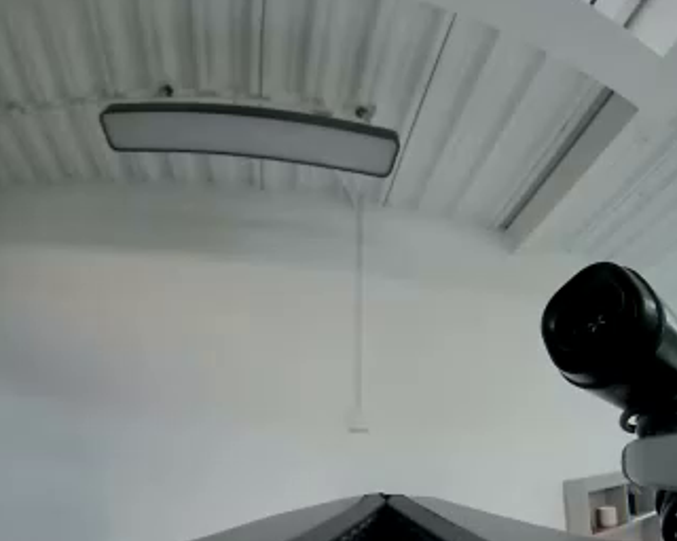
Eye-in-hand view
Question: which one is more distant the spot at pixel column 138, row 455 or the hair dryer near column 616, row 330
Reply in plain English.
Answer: When the spot at pixel column 138, row 455 and the hair dryer near column 616, row 330 are compared by camera distance, the farther is the spot at pixel column 138, row 455.

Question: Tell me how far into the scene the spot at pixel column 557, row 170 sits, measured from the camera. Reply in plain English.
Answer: The spot at pixel column 557, row 170 lies at roughly 151.8 cm from the camera.

